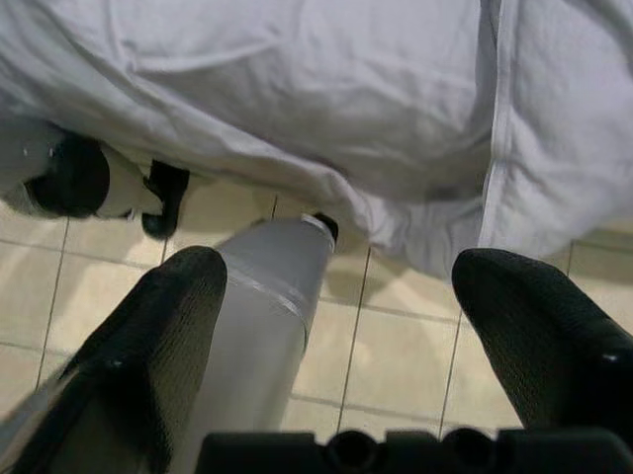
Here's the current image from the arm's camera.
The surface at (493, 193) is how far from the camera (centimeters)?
28.5 cm.
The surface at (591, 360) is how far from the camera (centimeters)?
5.9 cm.
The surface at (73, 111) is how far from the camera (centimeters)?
32.8 cm.
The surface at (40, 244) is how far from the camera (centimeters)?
72.9 cm.
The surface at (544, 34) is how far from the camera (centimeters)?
23.9 cm.
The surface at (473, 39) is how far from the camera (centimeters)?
27.3 cm.
